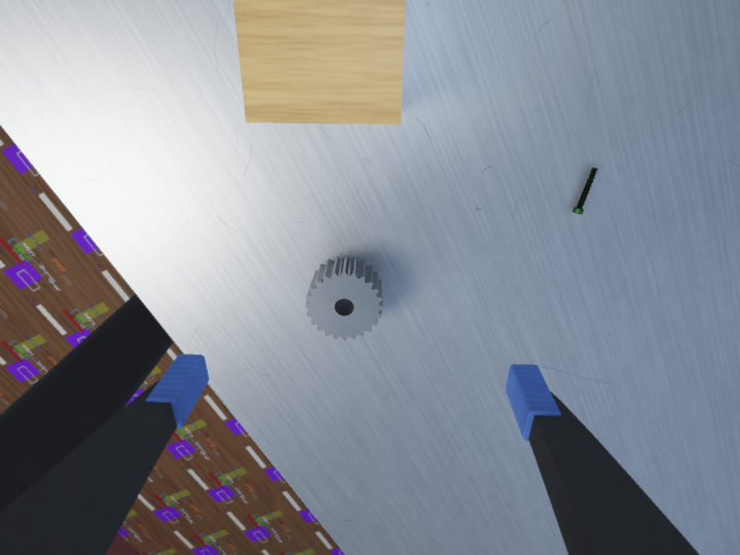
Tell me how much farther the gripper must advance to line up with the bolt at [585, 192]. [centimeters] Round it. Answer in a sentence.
Counting only the direction the gripper points, the bolt at [585, 192] is ahead of the jaw tips by 8 centimeters.
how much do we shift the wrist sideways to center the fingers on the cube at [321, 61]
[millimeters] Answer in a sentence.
Relative to the jaws, the side-to-side position of the cube at [321, 61] is 12 millimeters left.
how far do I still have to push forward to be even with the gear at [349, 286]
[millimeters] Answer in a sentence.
Along the gripper's pointing direction, the gear at [349, 286] lies ahead of the fingertips by 59 millimeters.
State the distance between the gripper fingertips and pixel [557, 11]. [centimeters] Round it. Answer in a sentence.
The distance from the fingertips to pixel [557, 11] is 16 centimeters.
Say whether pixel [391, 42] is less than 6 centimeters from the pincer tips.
no
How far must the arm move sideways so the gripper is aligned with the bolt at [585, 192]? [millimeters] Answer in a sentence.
I need to move sideways to line up with the bolt at [585, 192], and the move is 103 millimeters right.
